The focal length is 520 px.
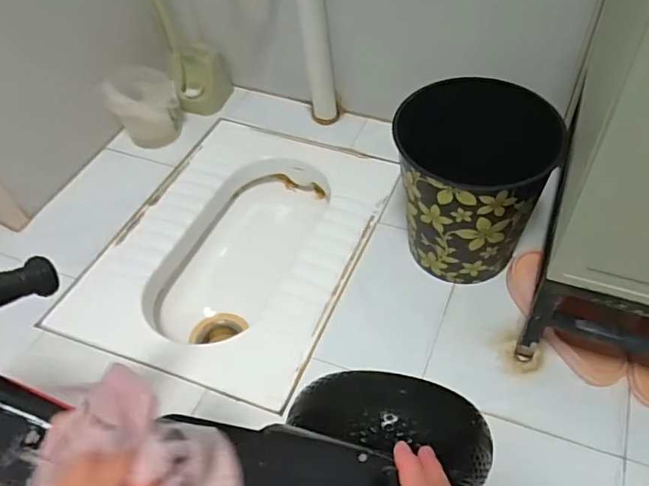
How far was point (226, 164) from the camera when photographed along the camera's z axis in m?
1.08

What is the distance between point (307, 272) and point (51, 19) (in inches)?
25.25

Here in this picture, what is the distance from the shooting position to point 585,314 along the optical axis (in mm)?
785

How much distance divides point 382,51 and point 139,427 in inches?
36.28

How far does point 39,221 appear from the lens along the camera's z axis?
104.1 cm

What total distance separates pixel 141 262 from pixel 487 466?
2.237 feet

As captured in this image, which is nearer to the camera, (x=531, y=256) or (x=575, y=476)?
(x=575, y=476)

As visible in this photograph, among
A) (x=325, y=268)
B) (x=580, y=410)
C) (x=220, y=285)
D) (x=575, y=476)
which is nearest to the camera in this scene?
(x=575, y=476)

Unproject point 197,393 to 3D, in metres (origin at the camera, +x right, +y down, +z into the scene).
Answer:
(-0.187, 0.229, 0.807)

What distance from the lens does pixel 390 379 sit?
0.56m

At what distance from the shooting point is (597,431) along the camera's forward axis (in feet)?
2.27

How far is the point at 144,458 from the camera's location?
1.177ft

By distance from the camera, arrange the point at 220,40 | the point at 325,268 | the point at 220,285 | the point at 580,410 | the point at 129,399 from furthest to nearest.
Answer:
the point at 220,40 > the point at 220,285 > the point at 325,268 > the point at 580,410 > the point at 129,399

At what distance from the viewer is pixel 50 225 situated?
1.06m

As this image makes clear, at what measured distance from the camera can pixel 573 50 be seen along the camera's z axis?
898mm

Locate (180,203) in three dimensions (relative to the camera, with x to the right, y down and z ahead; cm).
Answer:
(-26.7, -7.4, 103.7)

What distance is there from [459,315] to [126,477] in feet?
1.93

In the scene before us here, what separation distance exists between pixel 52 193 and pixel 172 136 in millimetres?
249

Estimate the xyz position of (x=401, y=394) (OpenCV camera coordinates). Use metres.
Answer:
(0.086, 0.166, 0.556)

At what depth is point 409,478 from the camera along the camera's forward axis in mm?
335

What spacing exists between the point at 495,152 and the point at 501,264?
0.19 m

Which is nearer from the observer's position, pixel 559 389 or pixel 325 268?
pixel 559 389

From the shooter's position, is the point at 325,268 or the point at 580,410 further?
the point at 325,268
